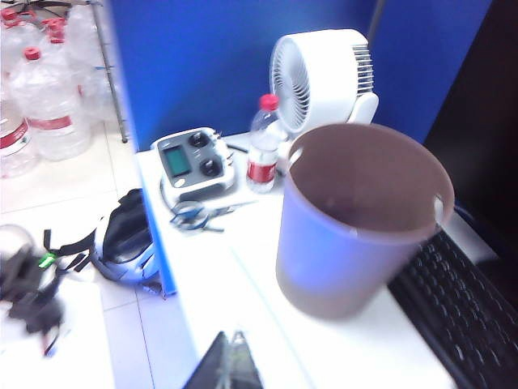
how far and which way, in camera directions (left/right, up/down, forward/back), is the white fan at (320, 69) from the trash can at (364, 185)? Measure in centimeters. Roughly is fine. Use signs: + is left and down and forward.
(5, -22, 11)
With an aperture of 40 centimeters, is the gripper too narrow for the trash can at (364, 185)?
no
